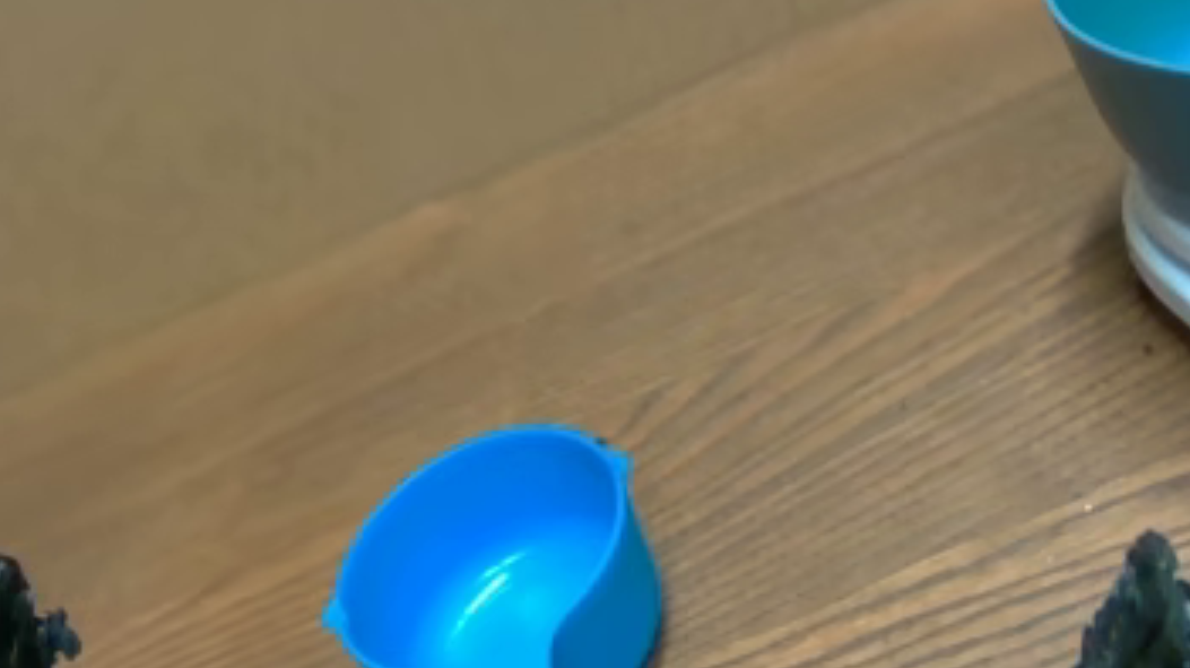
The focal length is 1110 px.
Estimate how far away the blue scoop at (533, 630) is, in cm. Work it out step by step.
True size: about 8.7 cm
Opposite edges: (335, 601), (650, 648)
Apparent size = sqrt((650 - 335)^2 + (648 - 601)^2) = 318 px
Distance = focal length * true size / apparent size = 1110 * 8.7 / 318 = 30.4 cm
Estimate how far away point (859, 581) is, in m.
0.297
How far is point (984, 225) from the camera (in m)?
0.405
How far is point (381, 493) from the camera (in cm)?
41.2
